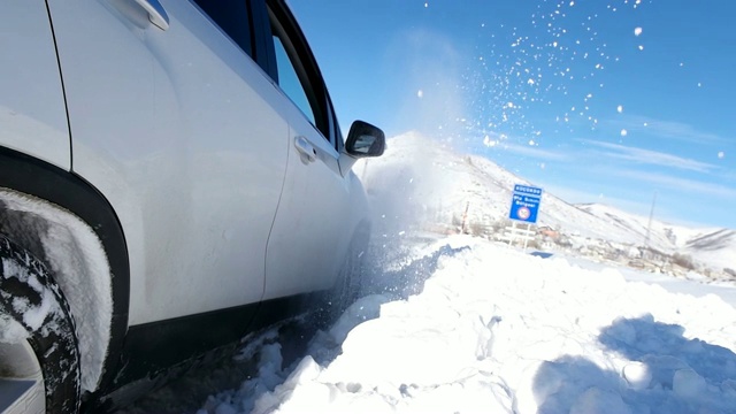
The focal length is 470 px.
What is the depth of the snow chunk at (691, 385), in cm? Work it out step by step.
Opposite edges: (672, 384), (706, 384)
Real span ≈ 16.4 cm
Span in pixels = 706 − 672 = 34 px
Depth = focal length × real span ÷ span in pixels = 470 × 16.4 ÷ 34 = 226.7 cm
